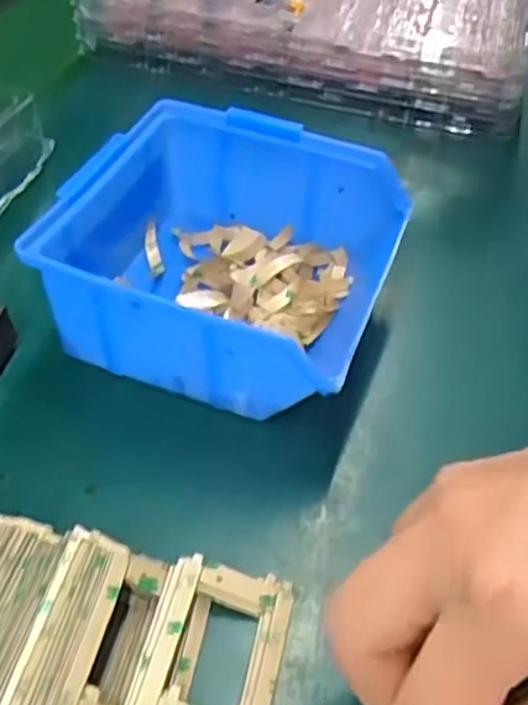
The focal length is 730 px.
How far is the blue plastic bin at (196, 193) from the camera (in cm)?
32.6
